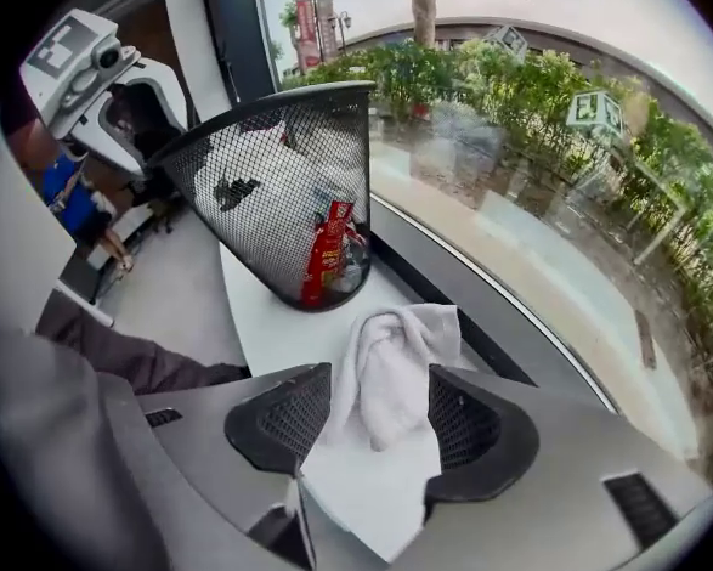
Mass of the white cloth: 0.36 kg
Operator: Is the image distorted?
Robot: Yes, the wide-angle lens visibly curves the scene, especially towards the edges.
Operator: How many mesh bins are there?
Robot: There is one mesh bin.
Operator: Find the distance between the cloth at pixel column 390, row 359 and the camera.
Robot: about 8.2 in
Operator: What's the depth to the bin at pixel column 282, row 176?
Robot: about 5.8 in
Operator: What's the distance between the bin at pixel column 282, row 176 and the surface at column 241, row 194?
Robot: about 1.7 in
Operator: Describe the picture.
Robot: A gripper is over a white cloth on a white surface beside a window, with a black mesh bin of rubbish behind it and greenery outside.
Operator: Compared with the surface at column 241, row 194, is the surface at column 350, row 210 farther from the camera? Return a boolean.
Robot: true
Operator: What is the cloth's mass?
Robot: The white cloth's mass is 0.36 kg.
